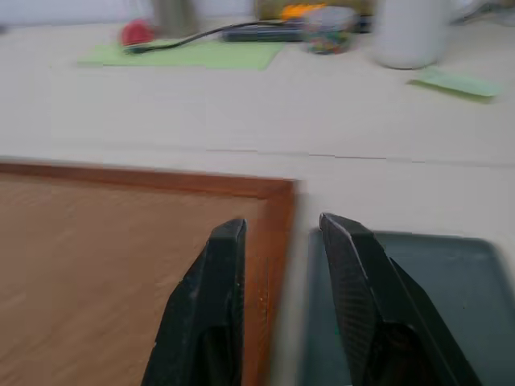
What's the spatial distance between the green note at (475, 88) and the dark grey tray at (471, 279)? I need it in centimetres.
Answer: 22.9
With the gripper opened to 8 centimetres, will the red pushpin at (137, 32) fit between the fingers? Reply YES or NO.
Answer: YES
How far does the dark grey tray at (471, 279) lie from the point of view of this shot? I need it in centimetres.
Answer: 15.6
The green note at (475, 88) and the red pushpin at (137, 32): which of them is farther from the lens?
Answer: red pushpin
